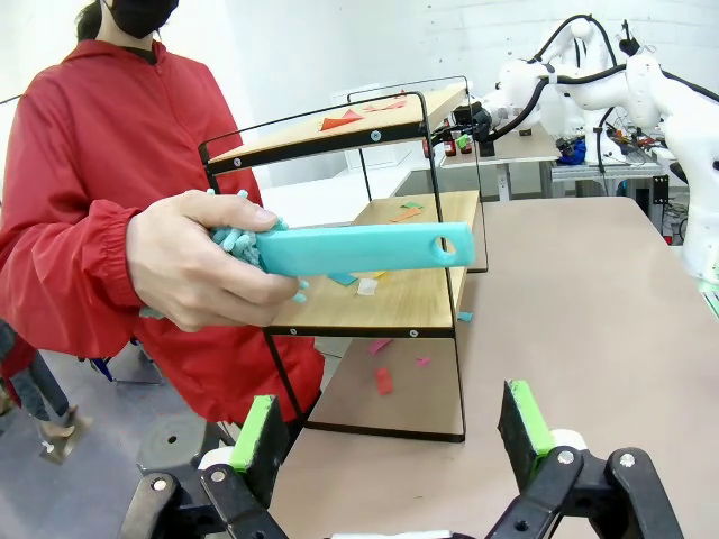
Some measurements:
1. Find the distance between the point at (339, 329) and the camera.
394 millimeters
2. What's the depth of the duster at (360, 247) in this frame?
233 millimeters
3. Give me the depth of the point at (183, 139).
481 millimeters
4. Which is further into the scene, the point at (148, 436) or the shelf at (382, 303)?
the point at (148, 436)
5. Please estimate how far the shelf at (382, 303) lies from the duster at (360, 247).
187 millimeters
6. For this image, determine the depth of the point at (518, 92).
918 millimeters
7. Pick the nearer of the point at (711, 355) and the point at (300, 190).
the point at (711, 355)
